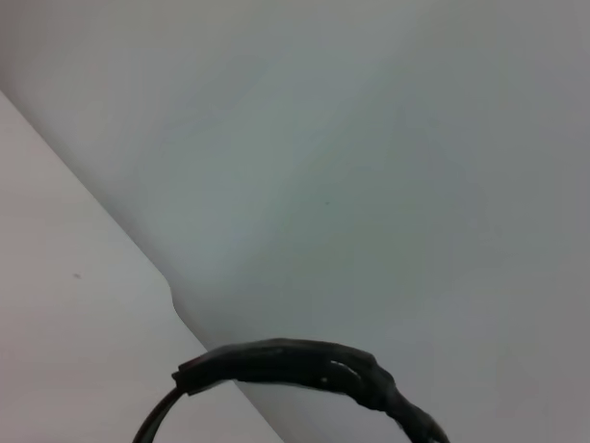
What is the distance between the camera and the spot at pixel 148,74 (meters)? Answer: about 0.60 meters
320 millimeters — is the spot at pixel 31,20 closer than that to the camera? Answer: no
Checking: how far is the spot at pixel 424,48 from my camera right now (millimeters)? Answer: about 453 millimeters
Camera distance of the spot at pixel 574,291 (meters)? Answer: about 0.39 meters
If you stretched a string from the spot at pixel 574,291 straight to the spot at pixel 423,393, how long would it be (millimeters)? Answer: about 130 millimeters
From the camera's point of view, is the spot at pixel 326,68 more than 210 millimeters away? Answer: yes
